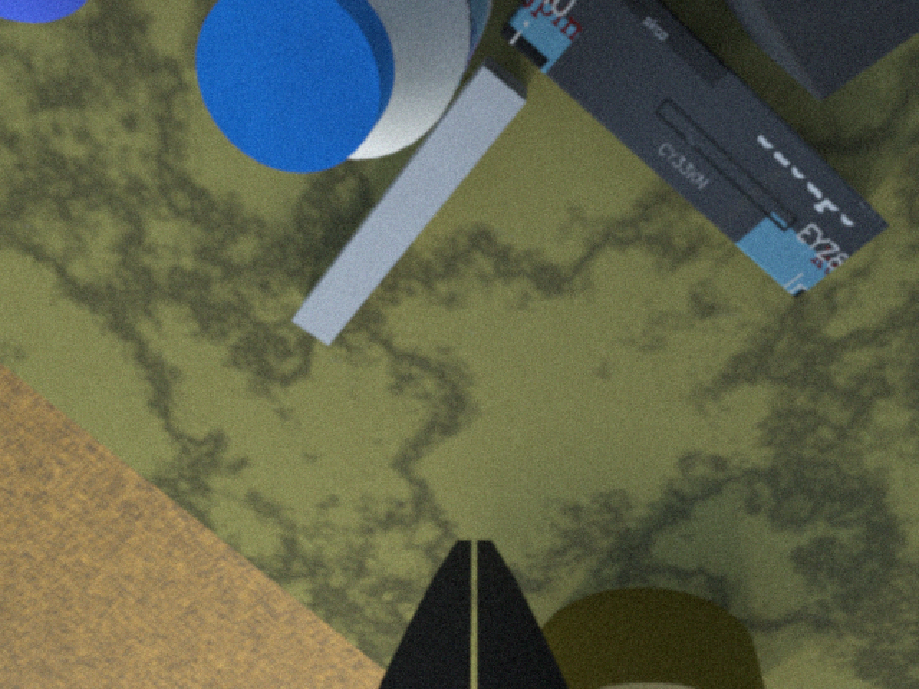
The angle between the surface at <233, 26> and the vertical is 90°.
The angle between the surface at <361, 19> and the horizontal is 89°.
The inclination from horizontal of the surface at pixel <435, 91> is 63°.
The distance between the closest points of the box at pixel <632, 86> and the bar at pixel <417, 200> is 0.01 m.
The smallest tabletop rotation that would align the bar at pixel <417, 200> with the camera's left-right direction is 53°.
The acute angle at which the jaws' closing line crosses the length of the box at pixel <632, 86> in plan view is 39°.
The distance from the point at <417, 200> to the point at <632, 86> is 0.07 m.
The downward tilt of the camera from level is 57°.
